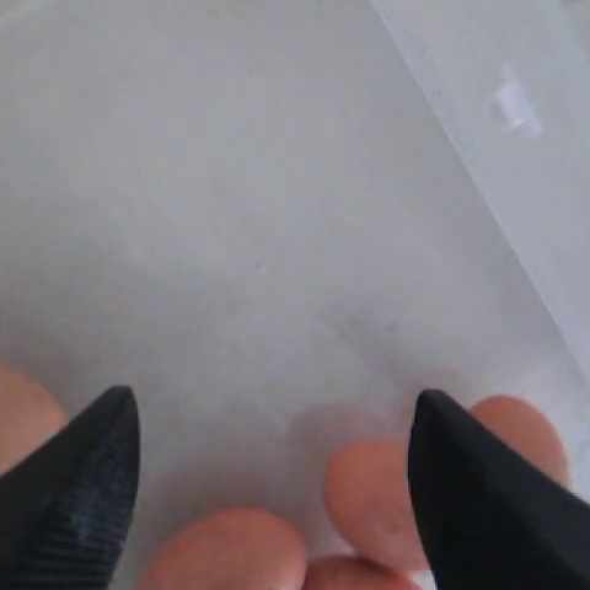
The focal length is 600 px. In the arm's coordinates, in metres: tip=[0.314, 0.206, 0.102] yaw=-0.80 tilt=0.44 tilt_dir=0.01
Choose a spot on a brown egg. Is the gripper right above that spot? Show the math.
Brown egg: pixel (240, 547)
Where the gripper would land: (185, 341)
Error right in the picture ≈ 0.013 m
Error up in the picture ≈ -0.060 m
Picture right, in the arm's axes = (cos(yaw), sin(yaw)) = (cos(-0.80), sin(-0.80)) = (0.697, -0.717)
Picture up, in the arm's axes = (-sin(yaw), cos(yaw)) = (0.717, 0.697)
Move = error right × picture right + error up × picture up = 0.013 × (0.697, -0.717) + (-0.060) × (0.717, 0.697) = (-0.034, -0.051) m
Goal = tip + move = (0.314, 0.206) + (-0.034, -0.051) = (0.280, 0.155) m
Distance to move = √((-0.034)² + (-0.051)²) = 0.061 m
Lined up (within 0.02 m)? 0.061 ≥ 0.02, so no
